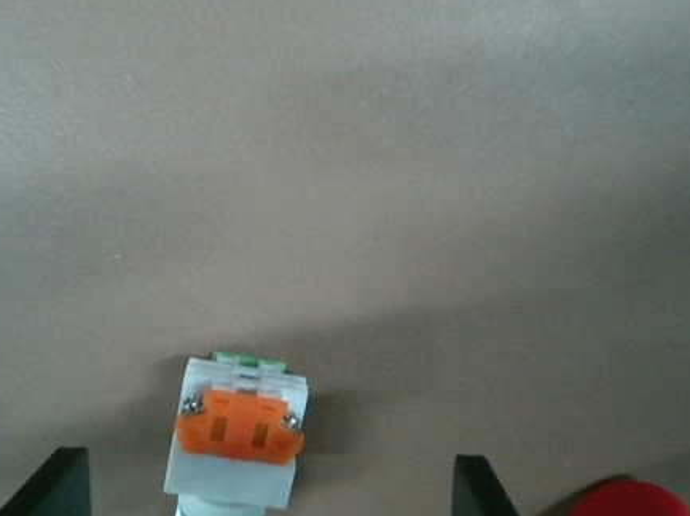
From where the picture was taken, pixel x=327, y=287 is about 19.3 cm away.
The grey button at x=238, y=454 has a depth from the camera of 17.0 cm.
The camera depth at pixel x=384, y=15 is 17.6 cm.
Of pixel x=241, y=483 and pixel x=585, y=499, the camera is closer to pixel x=241, y=483.
